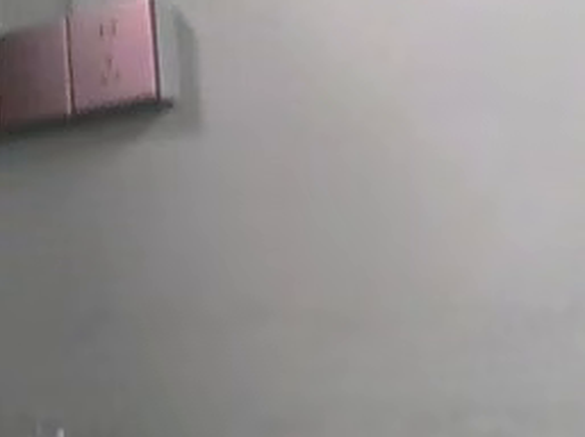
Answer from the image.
pixel x=401, y=367 camera distance: 70.0 centimeters
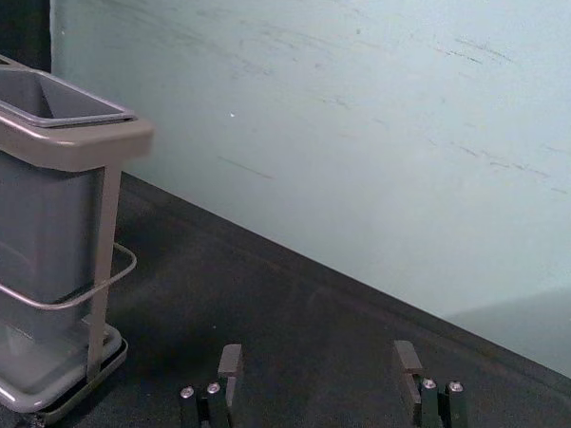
pixel x=438, y=204 camera distance: 66.2 centimeters
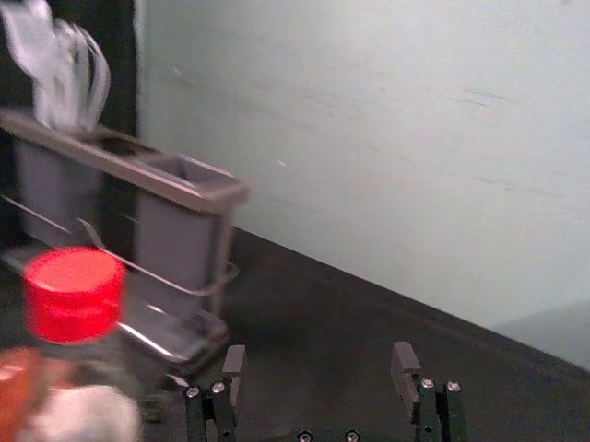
pixel x=178, y=362 camera distance: 30.0 centimeters
